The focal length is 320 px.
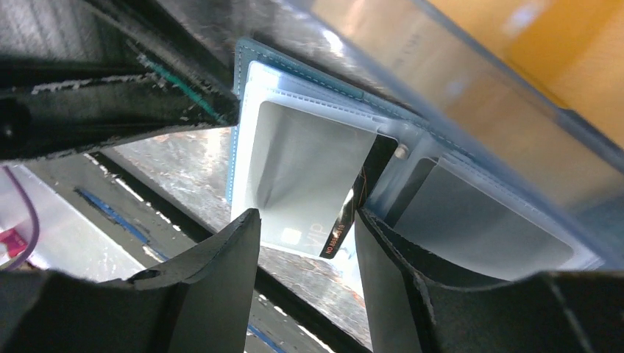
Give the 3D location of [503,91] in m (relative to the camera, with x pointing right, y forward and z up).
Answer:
(0.061, 0.099, 0.027)

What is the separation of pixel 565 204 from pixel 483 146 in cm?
3.3

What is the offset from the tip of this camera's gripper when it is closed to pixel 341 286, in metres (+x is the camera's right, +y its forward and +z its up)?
(0.020, 0.044, -0.049)

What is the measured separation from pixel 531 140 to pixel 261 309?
23.0 cm

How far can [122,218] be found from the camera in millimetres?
308

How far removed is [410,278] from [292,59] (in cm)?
9.7

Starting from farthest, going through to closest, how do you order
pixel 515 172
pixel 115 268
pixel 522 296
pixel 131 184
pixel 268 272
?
1. pixel 115 268
2. pixel 131 184
3. pixel 268 272
4. pixel 515 172
5. pixel 522 296

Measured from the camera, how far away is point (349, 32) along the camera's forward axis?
0.372ft

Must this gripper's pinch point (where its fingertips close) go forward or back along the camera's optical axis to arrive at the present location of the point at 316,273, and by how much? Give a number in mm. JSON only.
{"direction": "forward", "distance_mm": 50}

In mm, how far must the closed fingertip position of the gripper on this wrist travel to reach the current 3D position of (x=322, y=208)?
10

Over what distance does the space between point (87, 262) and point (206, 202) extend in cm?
36.6

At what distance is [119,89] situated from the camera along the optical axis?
108 mm

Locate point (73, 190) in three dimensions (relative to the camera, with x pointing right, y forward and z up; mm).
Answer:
(-244, 324, -13)

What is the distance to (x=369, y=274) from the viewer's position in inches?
4.57

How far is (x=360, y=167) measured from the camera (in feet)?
0.451

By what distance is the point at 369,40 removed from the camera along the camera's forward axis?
0.365ft

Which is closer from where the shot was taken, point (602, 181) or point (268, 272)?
point (602, 181)

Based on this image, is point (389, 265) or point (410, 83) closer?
point (389, 265)

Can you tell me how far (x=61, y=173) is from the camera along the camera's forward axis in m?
0.321

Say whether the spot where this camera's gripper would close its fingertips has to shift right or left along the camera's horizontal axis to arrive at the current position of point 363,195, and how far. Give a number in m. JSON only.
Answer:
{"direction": "right", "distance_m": 0.025}

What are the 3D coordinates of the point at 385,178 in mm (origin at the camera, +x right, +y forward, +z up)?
(32, 136, 0)

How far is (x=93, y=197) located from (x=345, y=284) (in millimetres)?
273

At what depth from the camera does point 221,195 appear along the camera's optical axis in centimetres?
20.8

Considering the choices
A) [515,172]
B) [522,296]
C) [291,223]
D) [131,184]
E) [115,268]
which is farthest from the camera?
[115,268]

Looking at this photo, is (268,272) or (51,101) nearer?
(51,101)

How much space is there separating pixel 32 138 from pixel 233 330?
89 mm

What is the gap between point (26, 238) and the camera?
0.595m
